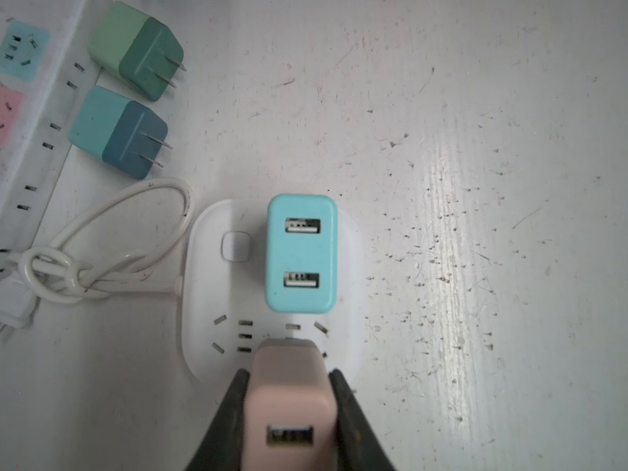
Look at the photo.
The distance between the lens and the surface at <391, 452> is 0.162 m.
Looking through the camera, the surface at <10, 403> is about 0.165 m away.
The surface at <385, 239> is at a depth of 0.171 m.
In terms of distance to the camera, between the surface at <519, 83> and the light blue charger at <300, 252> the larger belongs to the surface at <519, 83>.
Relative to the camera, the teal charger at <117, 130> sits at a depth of 0.151 m.
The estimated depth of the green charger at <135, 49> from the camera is 0.155 m.
